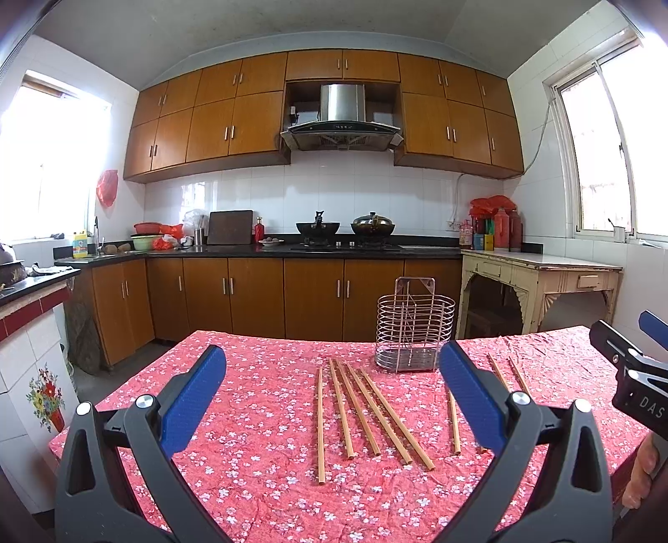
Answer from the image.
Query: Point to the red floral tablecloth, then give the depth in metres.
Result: 259,418, 0.31 meters
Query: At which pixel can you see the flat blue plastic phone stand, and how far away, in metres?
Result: I don't see any flat blue plastic phone stand in this image.
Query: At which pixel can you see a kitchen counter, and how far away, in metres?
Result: 292,249, 1.70 meters
